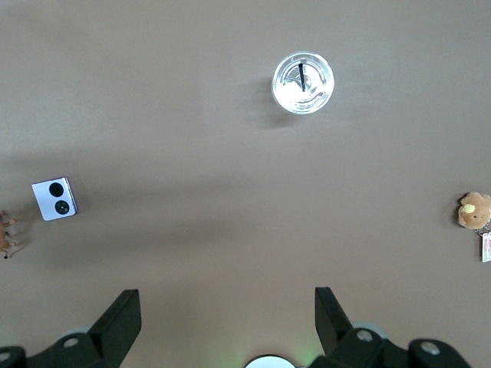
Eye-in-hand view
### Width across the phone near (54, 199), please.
approximately 8.1 centimetres

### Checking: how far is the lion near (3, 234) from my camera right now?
approximately 64.3 centimetres

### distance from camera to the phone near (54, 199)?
approximately 63.6 centimetres

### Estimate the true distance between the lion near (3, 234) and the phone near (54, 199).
approximately 14.1 centimetres

